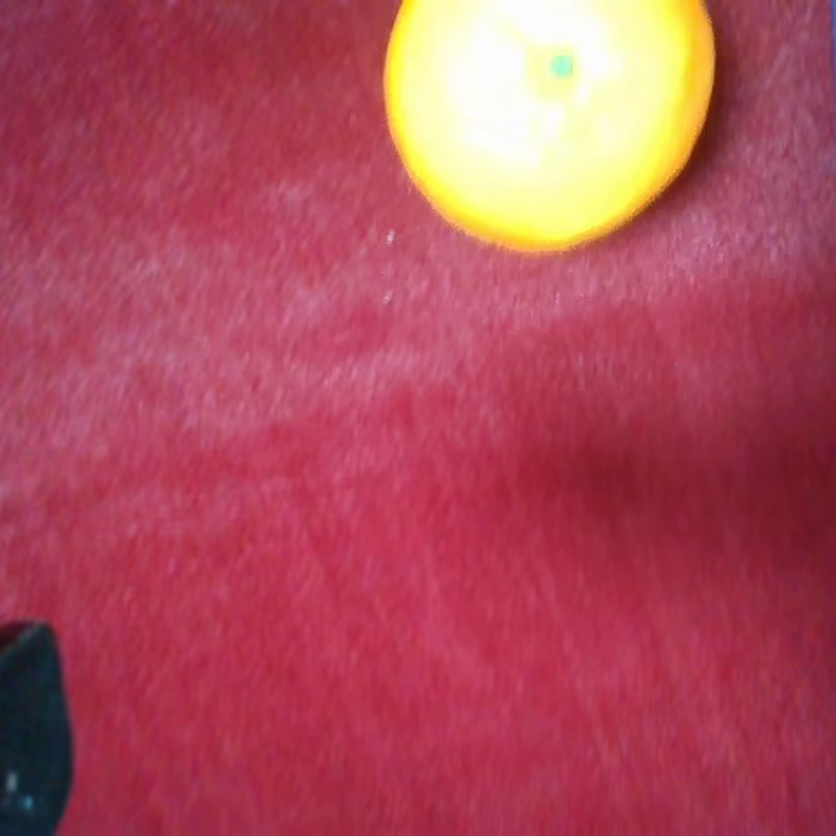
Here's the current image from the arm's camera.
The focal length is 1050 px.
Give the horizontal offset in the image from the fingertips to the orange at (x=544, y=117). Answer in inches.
0.5 inches right
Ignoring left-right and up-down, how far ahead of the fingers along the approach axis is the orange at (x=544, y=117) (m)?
0.122 meters
